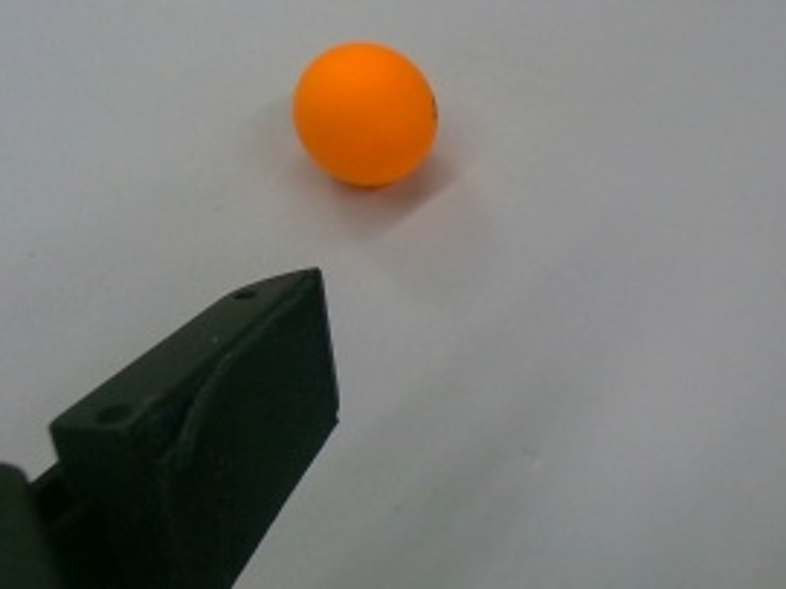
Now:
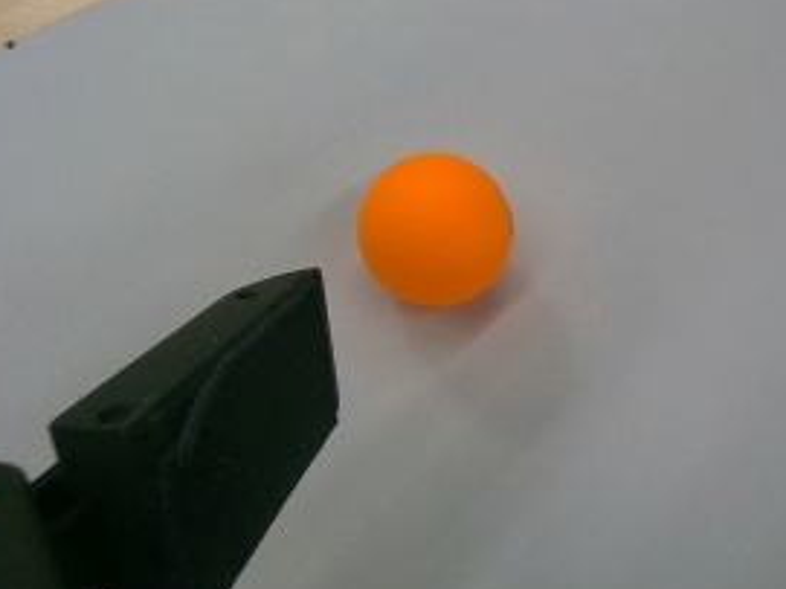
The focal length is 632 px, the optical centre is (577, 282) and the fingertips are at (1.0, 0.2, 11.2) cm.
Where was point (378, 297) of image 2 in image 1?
[314, 179]
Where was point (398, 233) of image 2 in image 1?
[331, 115]
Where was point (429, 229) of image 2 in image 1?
[358, 108]
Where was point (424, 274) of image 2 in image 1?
[354, 149]
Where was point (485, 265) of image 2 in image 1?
[413, 147]
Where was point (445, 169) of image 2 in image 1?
[374, 58]
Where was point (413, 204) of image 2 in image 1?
[344, 88]
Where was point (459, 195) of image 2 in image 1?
[387, 82]
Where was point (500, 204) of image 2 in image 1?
[425, 92]
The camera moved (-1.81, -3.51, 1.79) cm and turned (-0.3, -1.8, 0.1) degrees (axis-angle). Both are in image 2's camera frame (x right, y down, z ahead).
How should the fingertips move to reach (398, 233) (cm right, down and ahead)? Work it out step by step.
Same point in image 1: (331, 115)
Lens distortion: small
Corrected for the turn = (331, 115) rotated by (0.3, 1.8, -0.1) degrees = (353, 114)
Disparity in y = 114 - 233 = -119 px
Pixels from centre = 114 - 282 = -168 px
Depth = (focal length · move down - pixels from centre · move ahead) / disparity = (632 · (-3.51) - (-168) · 1.79) / (-119) = (-2218.32 - (-300.72)) / (-119) = -1917.6 / (-119) = 16.1 cm
Right of the camera = (x - centre x) · depth / focal length = (398 - 577) · 16.1 / 632 = -4.6 cm
Down from the camera = (y - centre y) · depth / focal length = (233 - 282) · 16.1 / 632 = -1.2 cm
Offset = (right, down, depth) - fingertips = (-4.6, -1.2, 16.1) - (1.0, 0.2, 11.2) = (-5.6, -1.4, 4.9) cm
Would the fingertips close on that exact spot? no
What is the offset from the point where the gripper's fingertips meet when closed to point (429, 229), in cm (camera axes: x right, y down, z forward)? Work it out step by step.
Same point in image 1: (358, 108)
Lens distortion: small
Corrected for the turn = (358, 108) rotated by (0.3, 1.8, -0.1) degrees = (379, 107)
Disparity in y = 107 - 229 = -122 px
Pixels from centre = 107 - 282 = -175 px
Depth = (focal length · move down - pixels from centre · move ahead) / disparity = (632 · (-3.51) - (-175) · 1.79) / (-122) = (-2218.32 - (-313.25)) / (-122) = -1905.07 / (-122) = 15.6 cm
Right of the camera = (x - centre x) · depth / focal length = (429 - 577) · 15.6 / 632 = -3.7 cm
Down from the camera = (y - centre y) · depth / focal length = (229 - 282) · 15.6 / 632 = -1.3 cm
Offset = (right, down, depth) - fingertips = (-3.7, -1.3, 15.6) - (1.0, 0.2, 11.2) = (-4.7, -1.5, 4.4) cm
Would the fingertips close on that exact spot? no
